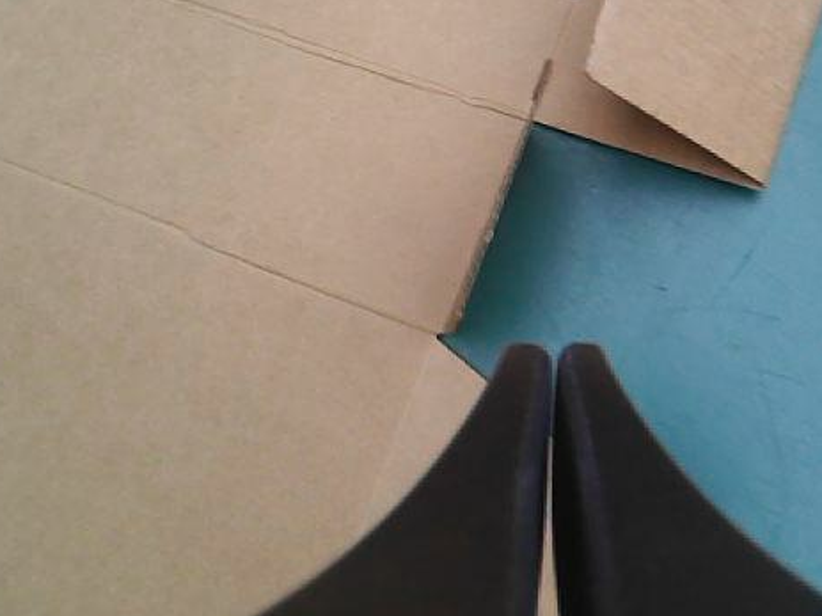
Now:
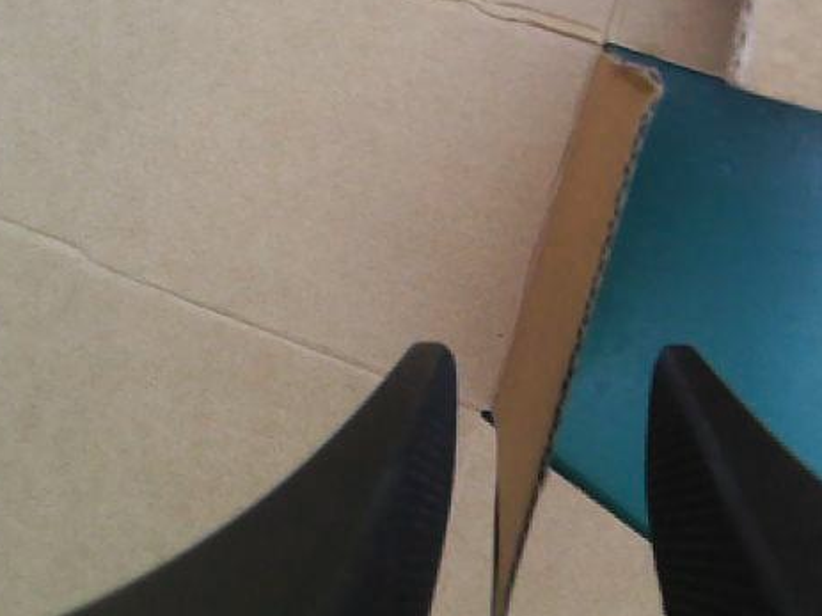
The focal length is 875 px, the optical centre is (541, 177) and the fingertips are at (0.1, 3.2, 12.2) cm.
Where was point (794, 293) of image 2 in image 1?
[629, 265]
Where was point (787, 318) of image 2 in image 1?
[626, 280]
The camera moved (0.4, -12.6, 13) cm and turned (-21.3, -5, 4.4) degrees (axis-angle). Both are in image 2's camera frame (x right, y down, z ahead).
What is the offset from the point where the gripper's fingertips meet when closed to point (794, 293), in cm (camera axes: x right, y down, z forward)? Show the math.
Match in image 1: (629, 265)
Lens distortion: small
Corrected for the turn = (629, 265) rotated by (21.3, 5, -4.4) degrees = (706, -78)
Disparity in y = -78 - 293 = -371 px
Pixels from centre = -78 - 177 = -255 px
Depth = (focal length * move down - pixels from centre * move ahead) / disparity = (875 * (-12.6) - (-255) * 13) / (-371) = (-11025 - (-3315)) / (-371) = -7710 / (-371) = 20.8 cm
Right of the camera = (x - centre x) * depth / focal length = (794 - 541) * 20.8 / 875 = 6.0 cm
Down from the camera = (y - centre y) * depth / focal length = (293 - 177) * 20.8 / 875 = 2.8 cm
Offset = (right, down, depth) - fingertips = (6.0, 2.8, 20.8) - (0.1, 3.2, 12.2) = (5.9, -0.4, 8.6) cm
Is that point where the fingertips would close? no
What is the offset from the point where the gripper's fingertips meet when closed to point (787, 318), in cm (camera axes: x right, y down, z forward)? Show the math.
Match in image 1: (626, 280)
Lens distortion: small
Corrected for the turn = (626, 280) rotated by (21.3, 5, -4.4) degrees = (703, -62)
Disparity in y = -62 - 318 = -380 px
Pixels from centre = -62 - 177 = -239 px
Depth = (focal length * move down - pixels from centre * move ahead) / disparity = (875 * (-12.6) - (-239) * 13) / (-380) = (-11025 - (-3107)) / (-380) = -7918 / (-380) = 20.8 cm
Right of the camera = (x - centre x) * depth / focal length = (787 - 541) * 20.8 / 875 = 5.8 cm
Down from the camera = (y - centre y) * depth / focal length = (318 - 177) * 20.8 / 875 = 3.4 cm
Offset = (right, down, depth) - fingertips = (5.8, 3.4, 20.8) - (0.1, 3.2, 12.2) = (5.7, 0.2, 8.6) cm
Is that point where the fingertips would close? no
